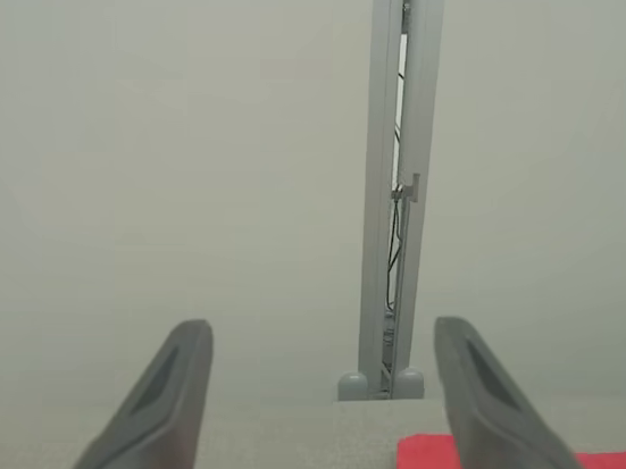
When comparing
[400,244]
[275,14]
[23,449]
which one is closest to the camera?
[23,449]

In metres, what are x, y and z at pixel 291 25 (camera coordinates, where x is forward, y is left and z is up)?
(0.590, 0.021, 0.212)

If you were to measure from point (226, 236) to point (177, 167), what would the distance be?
0.304ft

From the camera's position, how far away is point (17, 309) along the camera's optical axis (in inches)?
26.23

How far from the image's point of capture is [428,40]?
1.988 ft

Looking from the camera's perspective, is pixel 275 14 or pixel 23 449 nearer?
pixel 23 449

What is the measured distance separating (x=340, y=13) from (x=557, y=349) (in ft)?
1.605

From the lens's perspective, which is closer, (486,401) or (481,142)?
(486,401)

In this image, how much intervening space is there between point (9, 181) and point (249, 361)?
0.340 metres

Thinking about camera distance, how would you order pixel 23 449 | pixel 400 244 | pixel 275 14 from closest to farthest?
pixel 23 449 → pixel 275 14 → pixel 400 244

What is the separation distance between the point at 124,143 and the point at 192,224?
0.111 meters

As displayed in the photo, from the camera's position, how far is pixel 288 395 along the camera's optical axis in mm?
711

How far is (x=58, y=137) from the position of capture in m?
0.613

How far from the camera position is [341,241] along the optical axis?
2.145 feet

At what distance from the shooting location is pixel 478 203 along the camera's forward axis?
65.5cm

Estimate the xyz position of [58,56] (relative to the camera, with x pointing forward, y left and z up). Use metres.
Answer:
(0.591, 0.258, 0.181)

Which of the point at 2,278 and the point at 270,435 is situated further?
the point at 2,278

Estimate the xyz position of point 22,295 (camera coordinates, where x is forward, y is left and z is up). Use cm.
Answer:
(66.1, 34.3, -7.2)

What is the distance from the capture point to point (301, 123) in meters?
0.616

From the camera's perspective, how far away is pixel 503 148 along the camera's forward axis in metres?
0.637

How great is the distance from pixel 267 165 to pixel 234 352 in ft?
0.777

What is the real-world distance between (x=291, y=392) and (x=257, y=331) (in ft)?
0.321

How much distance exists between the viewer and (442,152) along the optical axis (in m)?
0.640
